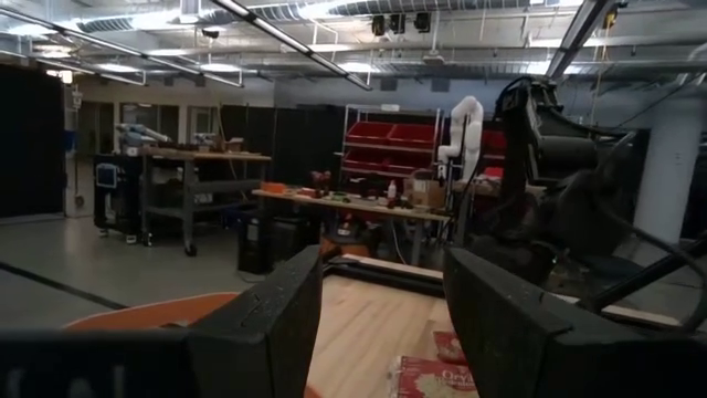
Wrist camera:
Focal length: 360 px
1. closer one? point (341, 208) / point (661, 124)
Point (341, 208)
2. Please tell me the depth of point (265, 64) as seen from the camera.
5.29m
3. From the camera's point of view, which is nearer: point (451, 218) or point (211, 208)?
Point (451, 218)
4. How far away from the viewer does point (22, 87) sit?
3.96m
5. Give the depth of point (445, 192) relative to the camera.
2.94m
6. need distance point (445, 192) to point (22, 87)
4.74m
